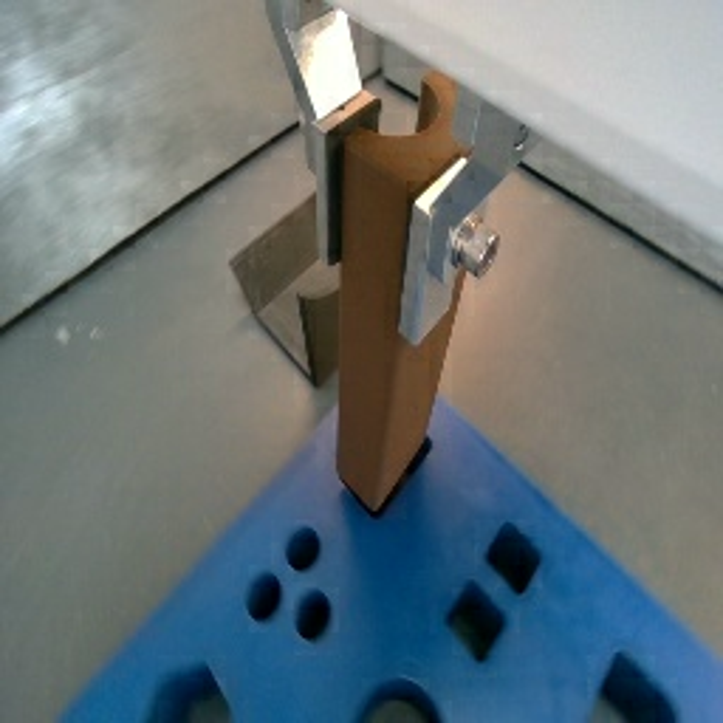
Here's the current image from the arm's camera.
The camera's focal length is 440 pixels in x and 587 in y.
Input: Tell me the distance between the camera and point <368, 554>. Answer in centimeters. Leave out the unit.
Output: 23.1
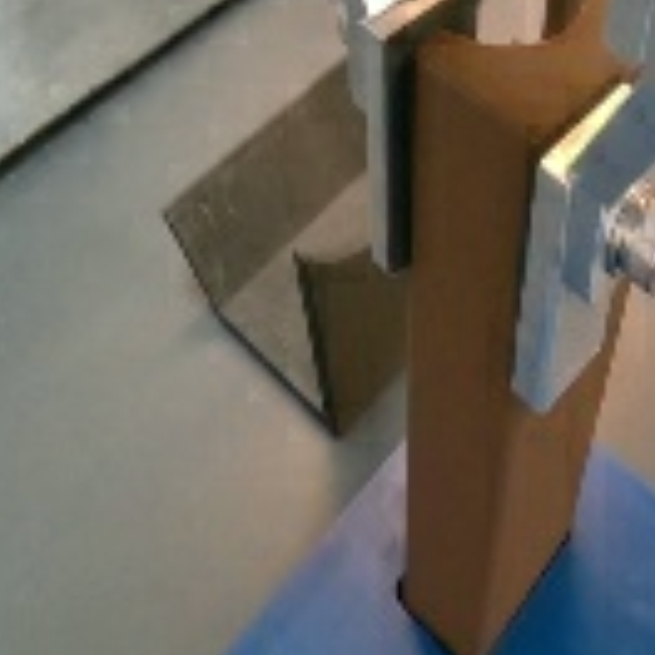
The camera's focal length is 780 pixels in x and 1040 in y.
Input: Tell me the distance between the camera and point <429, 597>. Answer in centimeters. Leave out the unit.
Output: 20.3
